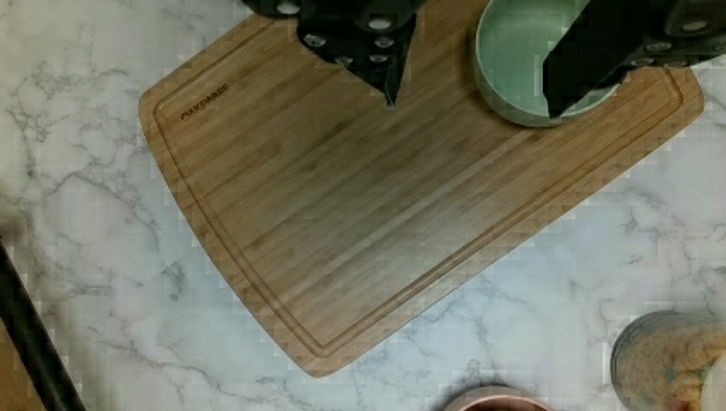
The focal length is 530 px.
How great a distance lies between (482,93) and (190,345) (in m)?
0.325

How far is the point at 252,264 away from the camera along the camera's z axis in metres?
0.445

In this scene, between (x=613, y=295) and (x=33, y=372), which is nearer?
(x=33, y=372)

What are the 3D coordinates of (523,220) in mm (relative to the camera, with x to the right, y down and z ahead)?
(126, 17, 438)

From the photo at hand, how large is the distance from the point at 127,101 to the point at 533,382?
43.1cm

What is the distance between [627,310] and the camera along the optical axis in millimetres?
438

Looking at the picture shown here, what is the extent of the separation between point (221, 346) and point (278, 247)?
0.329ft

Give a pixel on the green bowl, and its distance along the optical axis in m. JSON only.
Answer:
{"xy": [514, 59], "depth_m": 0.440}

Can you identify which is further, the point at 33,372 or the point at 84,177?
the point at 84,177

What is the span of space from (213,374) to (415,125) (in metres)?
0.274

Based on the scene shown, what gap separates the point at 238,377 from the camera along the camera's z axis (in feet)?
1.484

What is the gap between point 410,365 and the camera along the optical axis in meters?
0.444

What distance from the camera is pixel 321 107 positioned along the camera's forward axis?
18.01 inches

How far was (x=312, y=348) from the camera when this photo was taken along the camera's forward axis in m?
0.434

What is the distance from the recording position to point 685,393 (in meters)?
0.345

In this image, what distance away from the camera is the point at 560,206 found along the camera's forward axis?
1.436ft

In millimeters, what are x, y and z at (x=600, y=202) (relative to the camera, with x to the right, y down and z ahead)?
(193, 3, 447)

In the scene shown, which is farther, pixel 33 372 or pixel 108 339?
pixel 108 339

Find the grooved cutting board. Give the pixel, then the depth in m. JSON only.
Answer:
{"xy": [377, 213], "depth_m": 0.444}
